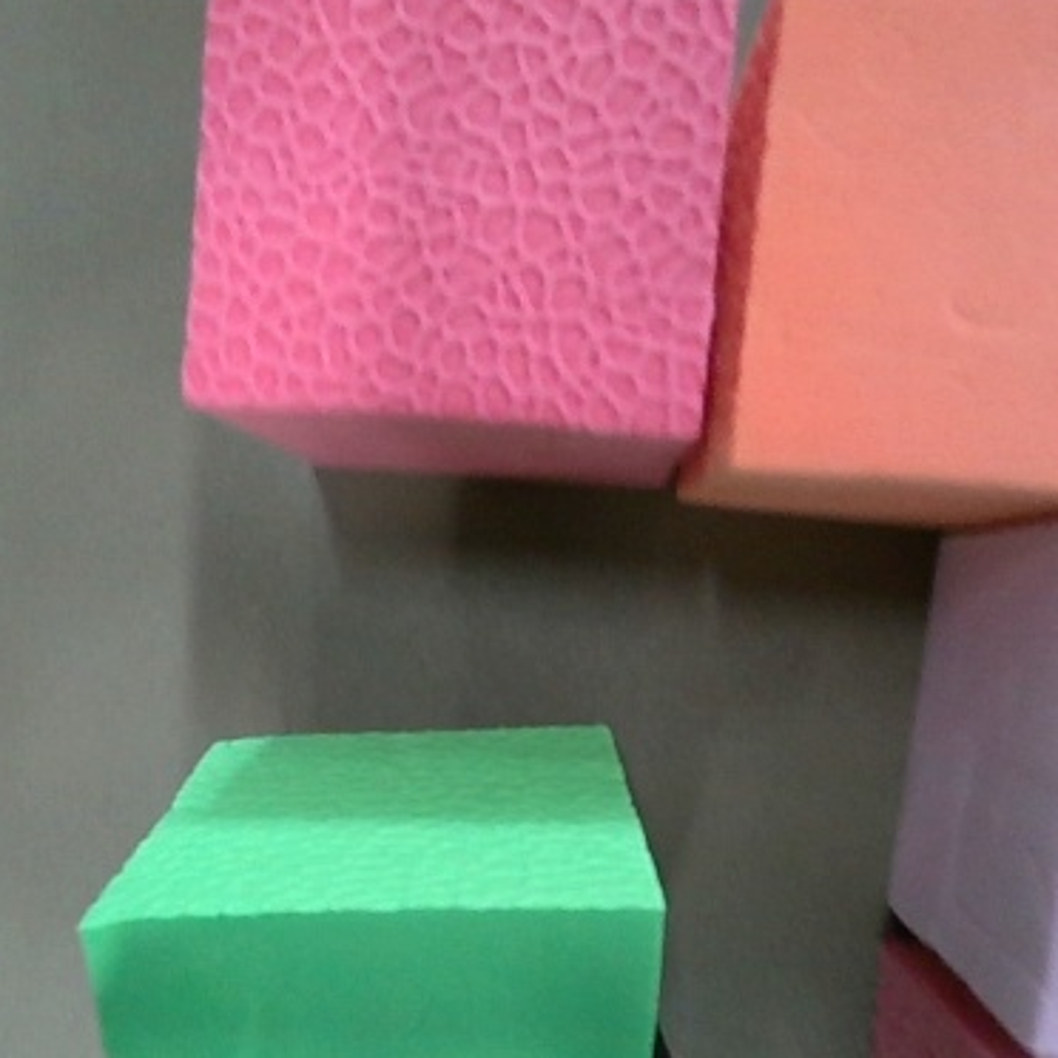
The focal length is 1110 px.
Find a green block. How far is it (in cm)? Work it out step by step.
Location: (373, 962)
Edges: (103, 1029), (652, 1029)
Size in pixels = 652 - 103 = 549 px
Actual size: about 5.7 cm
Depth = focal length * actual size / size in pixels = 1110 * 5.7 / 549 = 11.5 cm
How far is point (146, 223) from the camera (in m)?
0.186
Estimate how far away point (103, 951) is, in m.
0.111
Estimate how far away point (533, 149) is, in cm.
12.2
